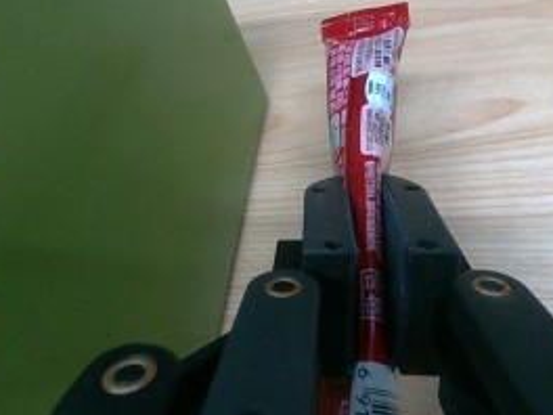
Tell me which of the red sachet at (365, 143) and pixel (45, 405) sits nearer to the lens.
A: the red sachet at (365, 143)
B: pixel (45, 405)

B

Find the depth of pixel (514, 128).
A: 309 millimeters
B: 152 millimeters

B

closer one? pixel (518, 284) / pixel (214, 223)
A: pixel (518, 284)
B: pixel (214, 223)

A

